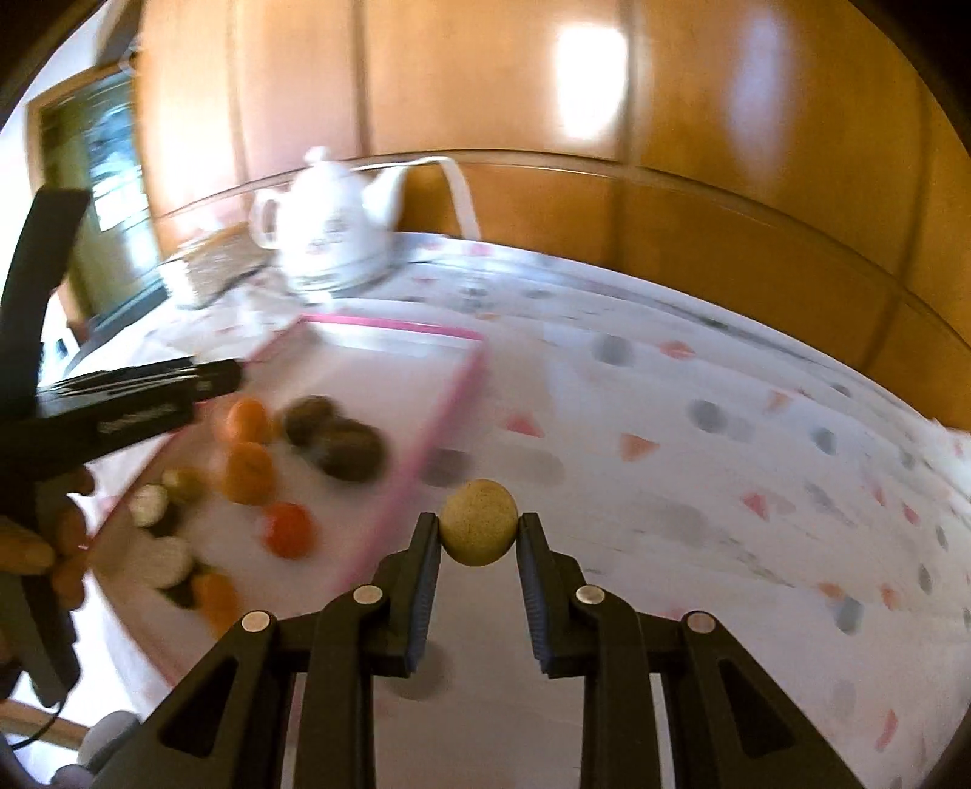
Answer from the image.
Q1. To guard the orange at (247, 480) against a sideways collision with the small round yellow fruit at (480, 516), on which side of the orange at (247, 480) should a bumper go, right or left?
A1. right

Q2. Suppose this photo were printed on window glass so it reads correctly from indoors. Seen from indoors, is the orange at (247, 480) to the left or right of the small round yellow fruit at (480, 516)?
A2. left

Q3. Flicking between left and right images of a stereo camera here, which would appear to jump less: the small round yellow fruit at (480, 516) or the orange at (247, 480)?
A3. the orange

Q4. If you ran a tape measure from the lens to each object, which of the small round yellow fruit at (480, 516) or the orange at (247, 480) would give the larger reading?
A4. the orange

